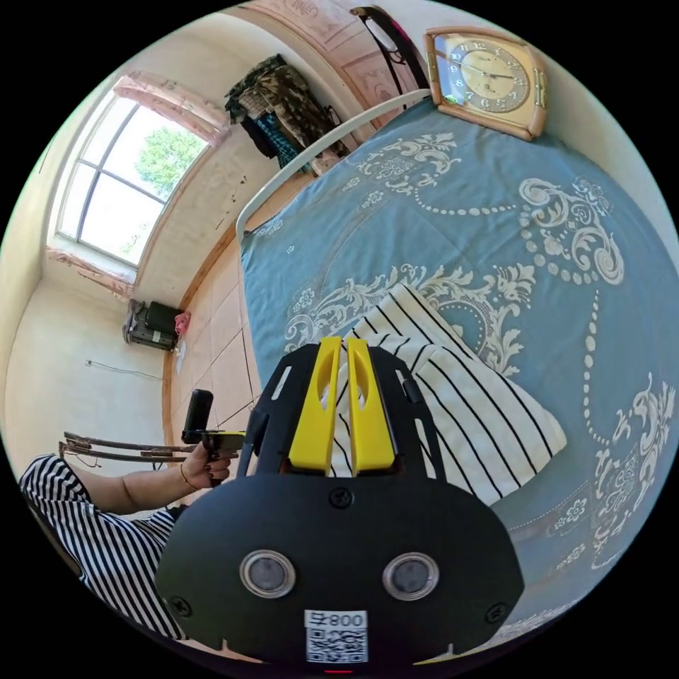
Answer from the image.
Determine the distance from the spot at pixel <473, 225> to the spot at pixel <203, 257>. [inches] 133.8 in
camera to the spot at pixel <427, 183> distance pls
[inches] 11.7 in
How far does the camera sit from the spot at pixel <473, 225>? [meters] 0.239 m
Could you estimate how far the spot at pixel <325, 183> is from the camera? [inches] 18.3 in
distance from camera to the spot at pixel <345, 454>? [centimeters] 25.3 cm
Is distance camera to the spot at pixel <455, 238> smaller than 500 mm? Yep
